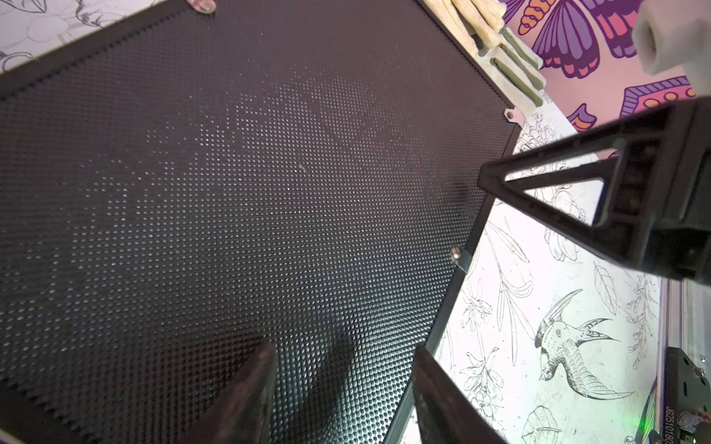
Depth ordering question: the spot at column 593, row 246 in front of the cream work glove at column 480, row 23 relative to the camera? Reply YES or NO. YES
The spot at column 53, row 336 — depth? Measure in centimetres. roughly 7.7 cm
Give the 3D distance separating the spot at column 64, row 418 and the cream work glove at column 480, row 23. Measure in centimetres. roughly 42.8 cm
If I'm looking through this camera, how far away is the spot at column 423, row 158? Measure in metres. roughly 0.160 m
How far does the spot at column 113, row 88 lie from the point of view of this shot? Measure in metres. roughly 0.101 m
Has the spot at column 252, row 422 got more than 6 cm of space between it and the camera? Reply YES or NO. YES
